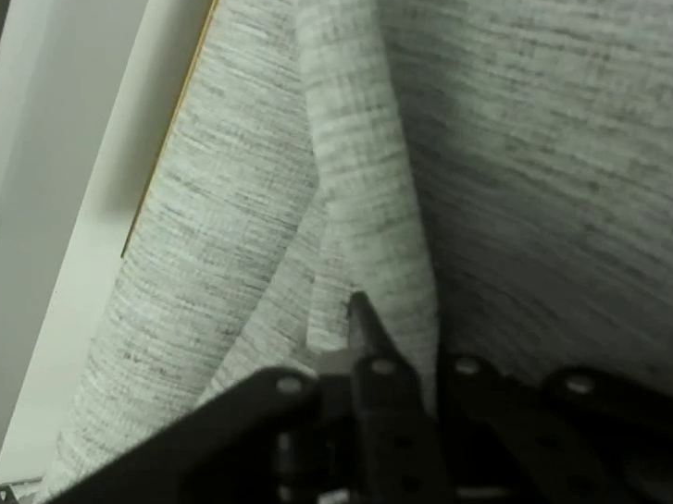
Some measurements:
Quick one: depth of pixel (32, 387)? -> 1.49 m
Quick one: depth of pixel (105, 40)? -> 1.28 m
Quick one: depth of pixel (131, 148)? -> 1.32 m
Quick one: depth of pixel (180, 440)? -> 0.10 m
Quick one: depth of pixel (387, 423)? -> 0.10 m
